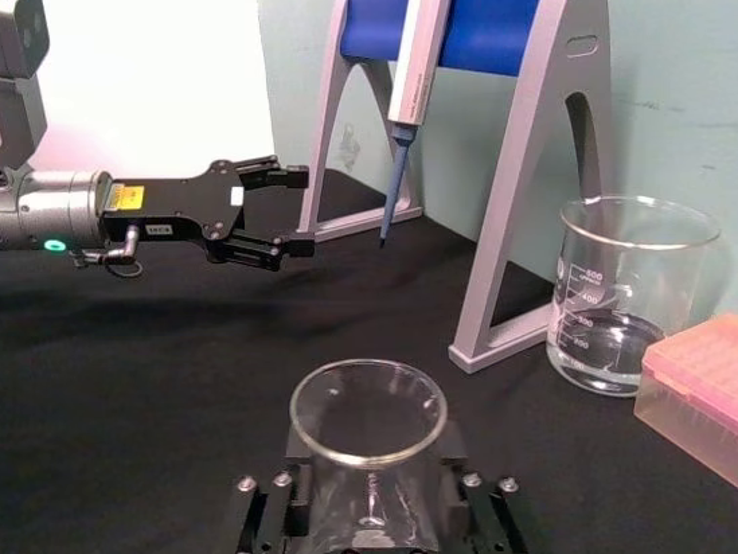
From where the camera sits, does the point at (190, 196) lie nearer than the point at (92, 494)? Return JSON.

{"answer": false}

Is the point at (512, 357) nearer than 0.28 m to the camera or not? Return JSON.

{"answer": false}

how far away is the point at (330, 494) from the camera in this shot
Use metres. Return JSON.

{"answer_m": 0.141}

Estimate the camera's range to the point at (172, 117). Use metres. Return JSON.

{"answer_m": 0.985}

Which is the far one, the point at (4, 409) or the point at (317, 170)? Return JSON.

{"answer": "point at (317, 170)"}

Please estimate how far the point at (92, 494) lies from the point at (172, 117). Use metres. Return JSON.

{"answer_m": 0.834}

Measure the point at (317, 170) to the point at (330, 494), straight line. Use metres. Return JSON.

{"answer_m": 0.472}

